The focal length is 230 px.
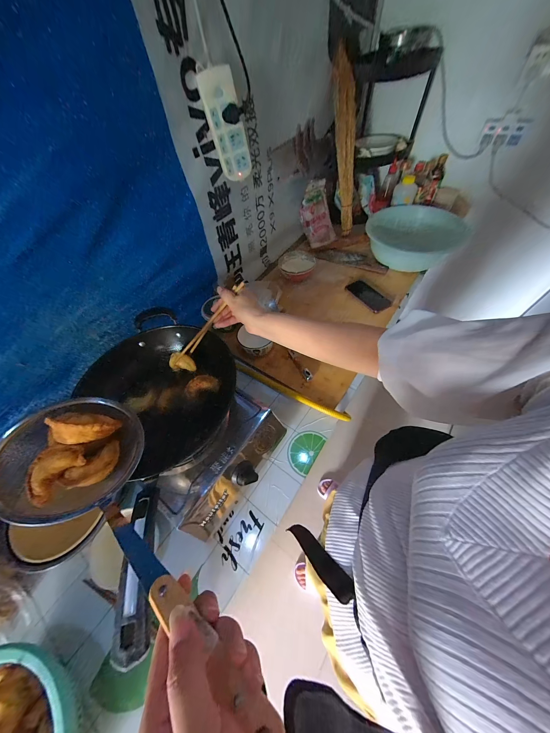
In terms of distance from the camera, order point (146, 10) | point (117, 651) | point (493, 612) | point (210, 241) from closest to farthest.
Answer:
point (493, 612)
point (117, 651)
point (146, 10)
point (210, 241)

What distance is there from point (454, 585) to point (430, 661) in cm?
4.7

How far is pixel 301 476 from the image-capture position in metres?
0.563

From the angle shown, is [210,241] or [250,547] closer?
[250,547]

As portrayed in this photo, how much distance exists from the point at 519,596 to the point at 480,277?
140.5 centimetres

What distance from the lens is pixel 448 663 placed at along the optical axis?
5.45 inches

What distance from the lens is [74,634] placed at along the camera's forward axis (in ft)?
1.484

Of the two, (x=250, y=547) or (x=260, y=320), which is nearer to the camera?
(x=260, y=320)

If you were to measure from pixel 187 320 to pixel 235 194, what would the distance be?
1.252 ft

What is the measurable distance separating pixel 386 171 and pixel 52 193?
120.1 centimetres

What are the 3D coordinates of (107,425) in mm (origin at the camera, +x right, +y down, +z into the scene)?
(-225, 79, 313)

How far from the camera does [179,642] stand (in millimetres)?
147

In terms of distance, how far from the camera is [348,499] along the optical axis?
0.381m

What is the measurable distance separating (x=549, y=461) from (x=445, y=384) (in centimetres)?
13.2

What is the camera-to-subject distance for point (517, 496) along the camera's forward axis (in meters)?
0.160

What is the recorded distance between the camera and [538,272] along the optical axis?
1041 millimetres

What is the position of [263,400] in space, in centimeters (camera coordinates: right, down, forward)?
(-3.5, 10.2, 69.7)

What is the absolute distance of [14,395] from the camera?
1.539 ft

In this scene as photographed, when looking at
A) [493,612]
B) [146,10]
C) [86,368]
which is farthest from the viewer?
[86,368]

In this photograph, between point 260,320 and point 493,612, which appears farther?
point 260,320

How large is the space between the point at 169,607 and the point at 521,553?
0.244 meters

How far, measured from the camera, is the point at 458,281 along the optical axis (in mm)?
1140

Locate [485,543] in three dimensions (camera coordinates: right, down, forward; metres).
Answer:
(0.142, 0.120, 0.158)
